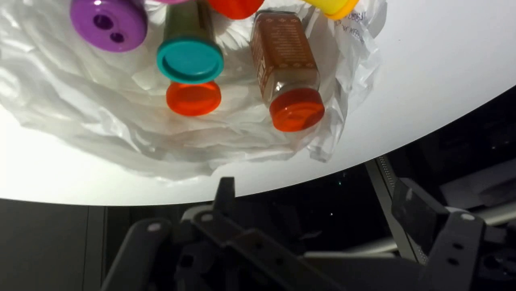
Operator: Panning a tight window horizontally from the yellow cup toward the red lid at (234, 11): is that a pan to the left or right?
A) left
B) right
Robot: A)
Operator: If the crinkled plastic bag at (83, 92) were pushed sideways toward the image's middle, would it go left or right?
A) right
B) left
Robot: A)
Operator: If the image were displayed upside down on a monitor, which of the orange lid at (296, 109) or the yellow cup would a viewer see further down the screen?
A) the orange lid
B) the yellow cup
Robot: B)
Operator: Suppose the robot spins its wrist half a turn around the camera's viewing axis. Would the red lid at (234, 11) then appear left or right of the yellow cup?
A) left
B) right
Robot: B)
